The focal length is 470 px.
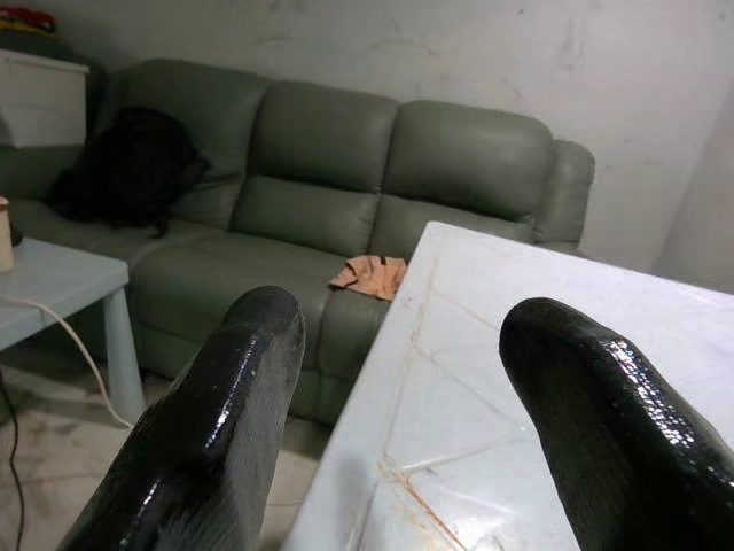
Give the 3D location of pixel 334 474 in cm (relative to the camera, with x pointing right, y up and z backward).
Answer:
(-2.1, -11.5, -26.8)

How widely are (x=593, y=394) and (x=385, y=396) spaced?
0.934 feet

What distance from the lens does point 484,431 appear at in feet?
1.078

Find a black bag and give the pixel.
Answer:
[126, 165]

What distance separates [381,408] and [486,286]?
1.041 feet

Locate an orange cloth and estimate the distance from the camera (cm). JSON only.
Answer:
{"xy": [369, 277], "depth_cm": 120.1}

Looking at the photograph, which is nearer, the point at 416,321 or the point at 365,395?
the point at 365,395

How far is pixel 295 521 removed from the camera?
0.236 meters

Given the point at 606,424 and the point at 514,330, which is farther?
the point at 514,330

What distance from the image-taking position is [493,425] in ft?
1.102

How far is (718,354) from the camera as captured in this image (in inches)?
21.05

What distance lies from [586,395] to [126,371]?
1.245 m

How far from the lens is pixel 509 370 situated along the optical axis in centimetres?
10.4

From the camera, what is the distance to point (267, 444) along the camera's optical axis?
7.7 centimetres

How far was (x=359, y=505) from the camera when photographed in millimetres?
251

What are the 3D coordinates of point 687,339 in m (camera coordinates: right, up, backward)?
(0.382, -0.077, -0.561)

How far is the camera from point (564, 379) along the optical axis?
0.079 meters

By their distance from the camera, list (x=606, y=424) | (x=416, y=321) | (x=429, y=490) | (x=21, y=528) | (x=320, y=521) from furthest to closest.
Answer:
(x=21, y=528)
(x=416, y=321)
(x=429, y=490)
(x=320, y=521)
(x=606, y=424)

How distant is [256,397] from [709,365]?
0.580 metres
